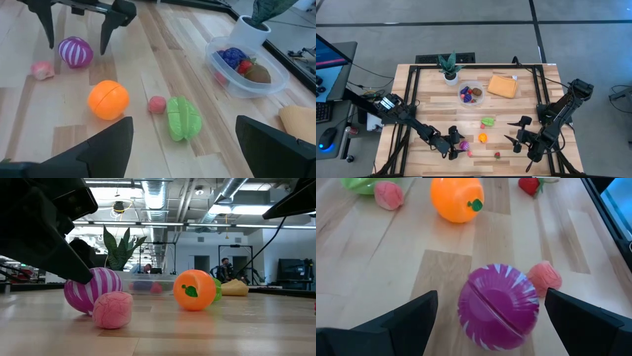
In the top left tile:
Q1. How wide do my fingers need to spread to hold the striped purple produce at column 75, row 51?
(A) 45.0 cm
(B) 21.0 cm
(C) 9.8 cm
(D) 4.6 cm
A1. (D)

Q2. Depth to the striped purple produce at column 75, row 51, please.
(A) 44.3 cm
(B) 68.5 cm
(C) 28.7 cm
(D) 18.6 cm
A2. (C)

